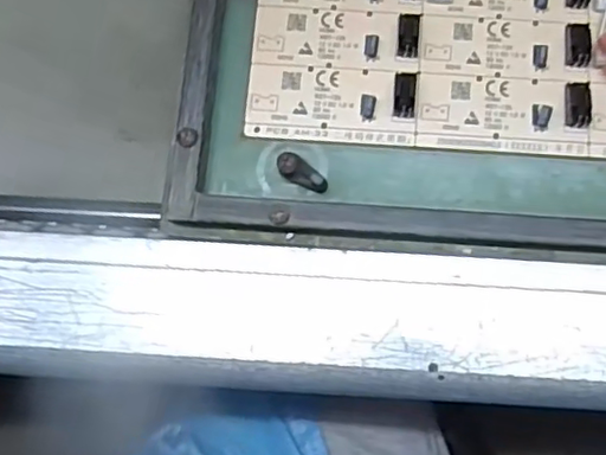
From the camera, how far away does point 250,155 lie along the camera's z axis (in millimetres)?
263

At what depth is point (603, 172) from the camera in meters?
0.25

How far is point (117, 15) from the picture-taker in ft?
1.39

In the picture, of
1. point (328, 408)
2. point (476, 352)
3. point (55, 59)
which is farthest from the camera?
point (328, 408)

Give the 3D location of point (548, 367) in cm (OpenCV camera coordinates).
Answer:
(8.4, 4.8, 23.3)

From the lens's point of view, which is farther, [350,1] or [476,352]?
[350,1]

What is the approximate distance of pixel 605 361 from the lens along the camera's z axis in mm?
230

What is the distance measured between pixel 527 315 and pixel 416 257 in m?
0.04

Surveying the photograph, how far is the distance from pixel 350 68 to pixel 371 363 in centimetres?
11.0

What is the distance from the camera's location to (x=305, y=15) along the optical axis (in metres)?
0.27

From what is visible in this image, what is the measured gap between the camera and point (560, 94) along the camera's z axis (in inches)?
9.88

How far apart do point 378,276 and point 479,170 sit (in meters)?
0.06

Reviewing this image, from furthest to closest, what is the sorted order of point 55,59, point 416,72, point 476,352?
point 55,59 > point 416,72 > point 476,352

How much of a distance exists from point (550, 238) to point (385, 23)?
10.4cm

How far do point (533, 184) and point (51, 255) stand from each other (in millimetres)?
176

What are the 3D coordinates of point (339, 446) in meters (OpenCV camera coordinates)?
(0.025, 0.141, 0.463)

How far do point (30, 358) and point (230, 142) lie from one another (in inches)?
3.97

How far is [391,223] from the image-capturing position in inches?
9.63

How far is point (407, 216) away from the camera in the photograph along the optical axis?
0.799 feet

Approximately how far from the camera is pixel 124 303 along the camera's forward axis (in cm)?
25.0

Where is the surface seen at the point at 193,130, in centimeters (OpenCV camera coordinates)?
(-4.0, -3.6, 25.5)

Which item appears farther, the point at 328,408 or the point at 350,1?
the point at 328,408

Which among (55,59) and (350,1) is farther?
(55,59)
